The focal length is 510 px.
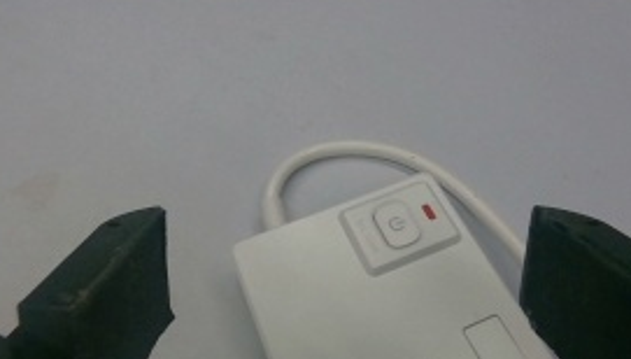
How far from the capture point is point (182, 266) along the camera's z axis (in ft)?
0.686

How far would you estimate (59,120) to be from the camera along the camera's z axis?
0.256 metres

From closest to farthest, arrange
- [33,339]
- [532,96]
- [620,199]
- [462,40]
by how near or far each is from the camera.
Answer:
1. [33,339]
2. [620,199]
3. [532,96]
4. [462,40]

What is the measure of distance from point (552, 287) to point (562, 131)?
0.180m

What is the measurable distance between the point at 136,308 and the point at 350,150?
166 mm

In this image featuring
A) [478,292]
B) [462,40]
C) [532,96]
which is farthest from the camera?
[462,40]

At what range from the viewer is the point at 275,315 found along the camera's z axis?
172mm

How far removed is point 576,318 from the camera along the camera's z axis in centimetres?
8.4

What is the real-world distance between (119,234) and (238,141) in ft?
0.542

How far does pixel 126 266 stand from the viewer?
78 millimetres

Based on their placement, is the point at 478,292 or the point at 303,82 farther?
the point at 303,82

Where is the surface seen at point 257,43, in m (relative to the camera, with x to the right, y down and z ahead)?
(-0.033, -0.076, 0.286)

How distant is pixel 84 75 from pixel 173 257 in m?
0.127

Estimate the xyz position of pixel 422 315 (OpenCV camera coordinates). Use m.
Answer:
(0.036, 0.047, 0.171)

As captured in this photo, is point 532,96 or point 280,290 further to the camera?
point 532,96

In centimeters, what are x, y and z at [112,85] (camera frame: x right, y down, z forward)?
(-10.8, -5.0, 26.9)

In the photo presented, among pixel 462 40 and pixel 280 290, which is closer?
pixel 280 290

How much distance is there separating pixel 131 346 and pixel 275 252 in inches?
4.27

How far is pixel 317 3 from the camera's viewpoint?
0.997 ft

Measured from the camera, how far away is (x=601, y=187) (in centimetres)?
23.0

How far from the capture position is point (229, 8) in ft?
0.995

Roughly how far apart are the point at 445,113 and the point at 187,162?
0.422 feet

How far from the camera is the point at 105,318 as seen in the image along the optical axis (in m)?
0.071
